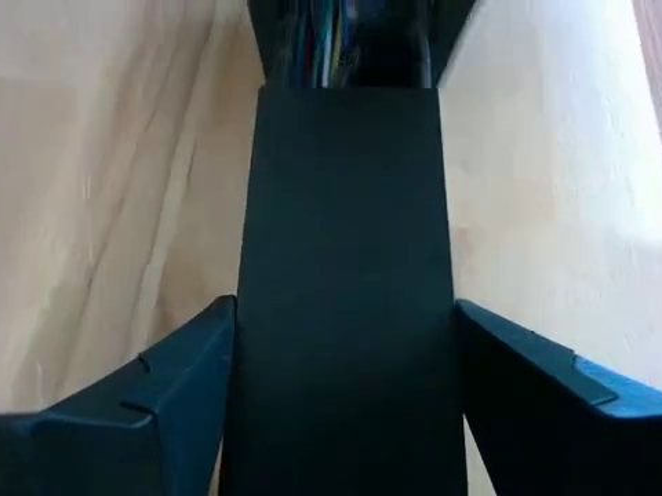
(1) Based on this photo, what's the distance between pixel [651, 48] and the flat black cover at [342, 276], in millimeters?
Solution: around 182 mm
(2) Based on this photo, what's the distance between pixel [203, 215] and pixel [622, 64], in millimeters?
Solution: around 177 mm
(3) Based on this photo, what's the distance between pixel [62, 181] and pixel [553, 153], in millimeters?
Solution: around 178 mm
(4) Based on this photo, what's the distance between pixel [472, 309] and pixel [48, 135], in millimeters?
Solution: around 157 mm
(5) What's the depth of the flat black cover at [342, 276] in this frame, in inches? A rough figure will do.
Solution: around 4 in
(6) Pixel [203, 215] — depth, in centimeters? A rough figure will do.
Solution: around 15 cm
